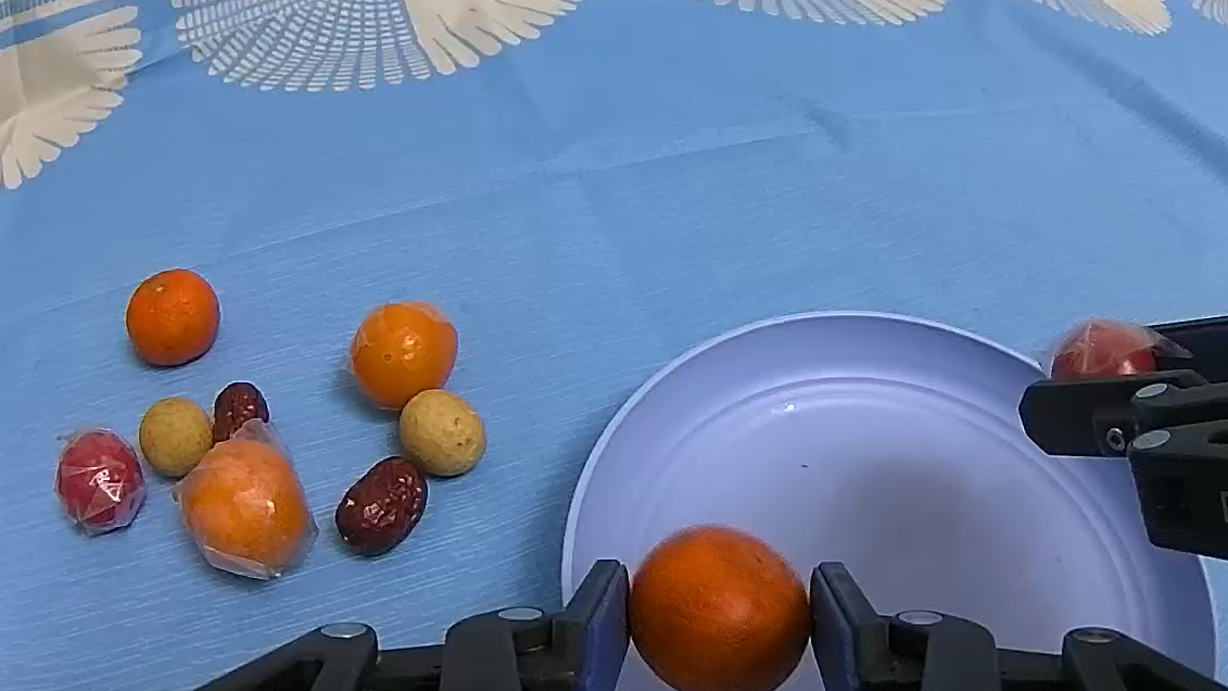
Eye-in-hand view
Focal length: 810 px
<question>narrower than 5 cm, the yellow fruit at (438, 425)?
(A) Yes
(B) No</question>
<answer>A</answer>
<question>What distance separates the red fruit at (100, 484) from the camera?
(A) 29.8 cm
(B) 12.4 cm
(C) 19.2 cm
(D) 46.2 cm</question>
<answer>C</answer>
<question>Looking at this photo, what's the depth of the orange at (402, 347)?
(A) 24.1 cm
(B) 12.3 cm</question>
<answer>A</answer>
